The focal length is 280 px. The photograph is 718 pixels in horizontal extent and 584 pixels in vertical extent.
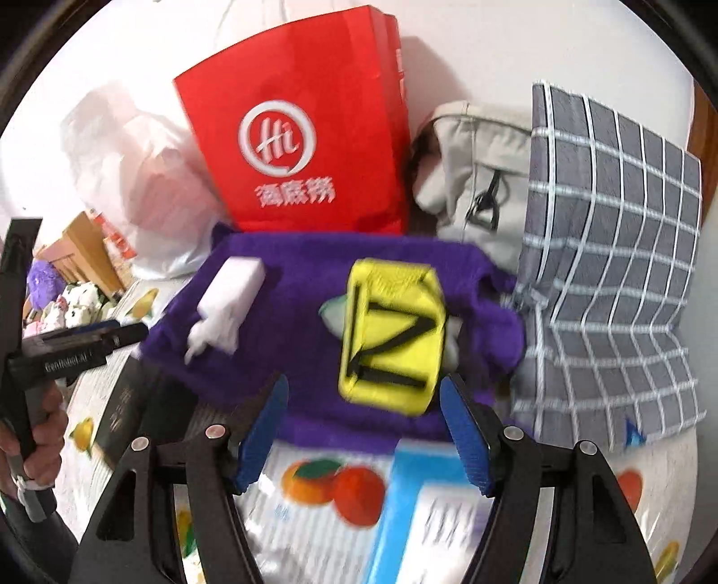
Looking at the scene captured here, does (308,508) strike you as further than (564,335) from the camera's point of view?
No

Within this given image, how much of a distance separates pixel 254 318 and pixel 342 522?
218mm

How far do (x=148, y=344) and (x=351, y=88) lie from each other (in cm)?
32.6

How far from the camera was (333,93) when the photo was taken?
7.20 inches

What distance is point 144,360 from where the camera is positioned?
0.197m

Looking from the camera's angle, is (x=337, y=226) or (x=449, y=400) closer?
(x=449, y=400)

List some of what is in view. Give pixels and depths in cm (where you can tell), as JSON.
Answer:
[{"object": "red paper bag", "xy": [305, 135], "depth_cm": 21.8}, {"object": "white foam block", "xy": [231, 292], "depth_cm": 26.9}, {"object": "purple knitted cloth", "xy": [287, 324], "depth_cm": 27.5}, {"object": "blue-and-white packet", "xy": [426, 508], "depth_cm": 11.6}, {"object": "beige bag", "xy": [476, 171], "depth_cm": 22.6}, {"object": "grey checked pillow", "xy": [610, 252]}]

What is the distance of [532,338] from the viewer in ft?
0.630

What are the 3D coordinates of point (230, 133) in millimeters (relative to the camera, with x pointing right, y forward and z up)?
(-140, 223, 181)

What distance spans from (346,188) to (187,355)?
0.801 feet

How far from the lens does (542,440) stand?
5.83 inches

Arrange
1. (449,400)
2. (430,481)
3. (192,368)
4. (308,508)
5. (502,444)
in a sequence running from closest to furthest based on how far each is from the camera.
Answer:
(502,444) < (449,400) < (430,481) < (308,508) < (192,368)

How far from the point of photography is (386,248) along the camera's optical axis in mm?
289

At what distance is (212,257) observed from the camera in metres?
0.321

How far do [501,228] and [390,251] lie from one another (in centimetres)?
11.8

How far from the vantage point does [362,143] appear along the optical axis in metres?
0.219

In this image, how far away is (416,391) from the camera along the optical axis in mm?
182

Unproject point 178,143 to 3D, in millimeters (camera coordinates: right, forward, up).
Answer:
(-328, 341, 287)
